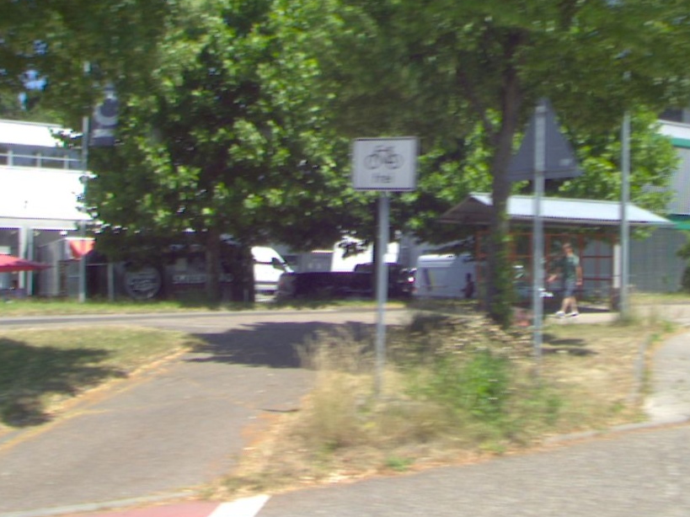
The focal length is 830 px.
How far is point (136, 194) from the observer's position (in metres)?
19.5

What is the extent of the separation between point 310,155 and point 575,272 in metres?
6.58

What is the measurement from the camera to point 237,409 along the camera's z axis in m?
8.04

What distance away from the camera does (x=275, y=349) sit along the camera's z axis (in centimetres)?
1234

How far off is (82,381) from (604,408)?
5619 mm

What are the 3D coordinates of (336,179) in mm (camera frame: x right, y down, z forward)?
(-202, -1760, 19255)

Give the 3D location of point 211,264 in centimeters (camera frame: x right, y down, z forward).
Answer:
(-353, 16, 2168)

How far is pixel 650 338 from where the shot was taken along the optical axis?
14498 millimetres

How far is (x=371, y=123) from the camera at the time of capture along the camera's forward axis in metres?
12.3

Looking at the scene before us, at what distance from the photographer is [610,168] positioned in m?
22.2

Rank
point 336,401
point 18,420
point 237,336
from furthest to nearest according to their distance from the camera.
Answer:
point 237,336, point 18,420, point 336,401

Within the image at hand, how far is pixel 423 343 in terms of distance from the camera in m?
12.9

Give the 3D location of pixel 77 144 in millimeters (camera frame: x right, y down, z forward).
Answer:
(-7047, -2897, 21763)

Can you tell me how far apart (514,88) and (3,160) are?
48.8m

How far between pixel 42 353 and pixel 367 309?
33.3 feet

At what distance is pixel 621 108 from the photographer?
12.7 m

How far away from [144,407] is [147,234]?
1340 cm

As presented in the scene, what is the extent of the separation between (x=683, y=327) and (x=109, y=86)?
13.1 metres

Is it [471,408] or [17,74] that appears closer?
[471,408]

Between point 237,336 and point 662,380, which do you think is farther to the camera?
point 237,336

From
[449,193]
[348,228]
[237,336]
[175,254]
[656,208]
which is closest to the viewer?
[237,336]

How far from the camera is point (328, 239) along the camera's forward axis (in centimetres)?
2348

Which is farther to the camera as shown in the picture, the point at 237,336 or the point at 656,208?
the point at 656,208
